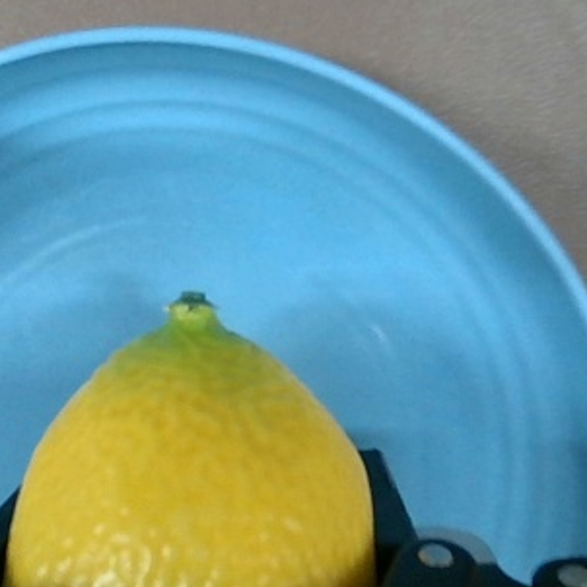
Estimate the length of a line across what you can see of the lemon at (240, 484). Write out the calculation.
Real size ≈ 5.6 cm
Endpoints: (22, 484), (368, 484)
Apparent size = 368 − 22 = 346 px
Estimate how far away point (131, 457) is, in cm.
11.2
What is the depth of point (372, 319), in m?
0.163
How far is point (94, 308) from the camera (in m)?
0.170
